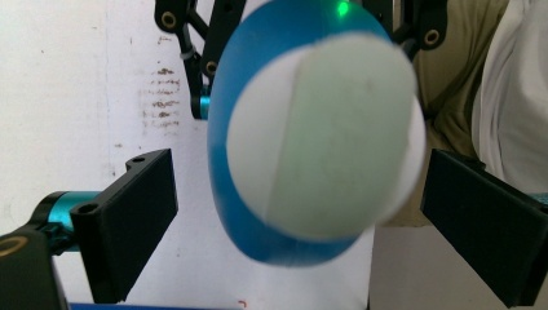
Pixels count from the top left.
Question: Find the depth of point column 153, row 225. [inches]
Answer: 3.4 inches.

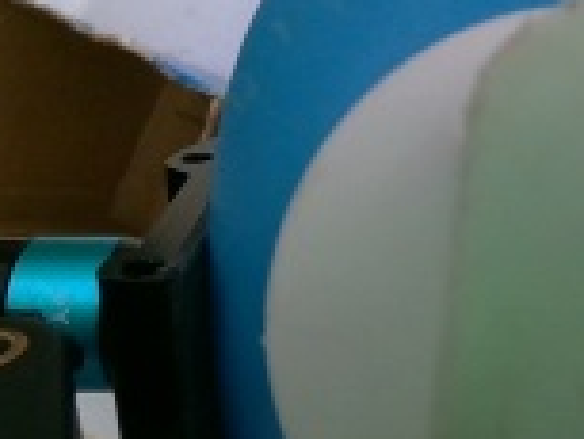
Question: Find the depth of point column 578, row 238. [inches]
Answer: 2.2 inches.

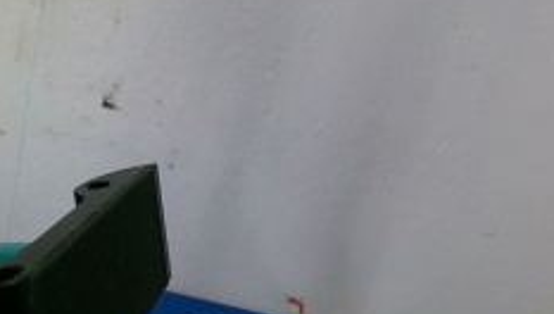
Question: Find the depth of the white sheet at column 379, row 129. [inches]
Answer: 9.7 inches.

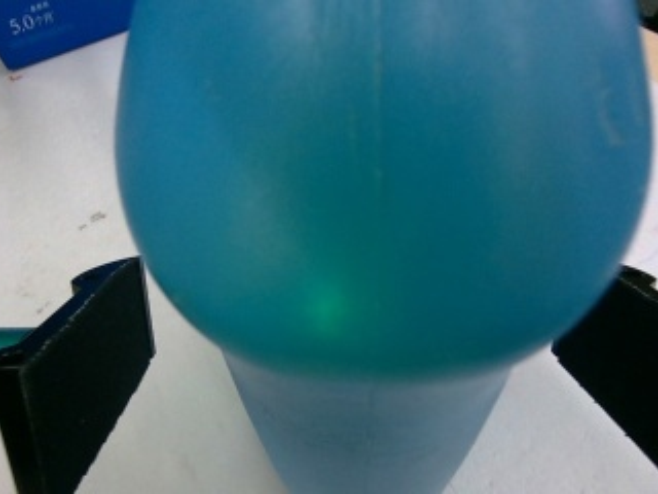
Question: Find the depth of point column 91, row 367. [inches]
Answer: 2.8 inches.

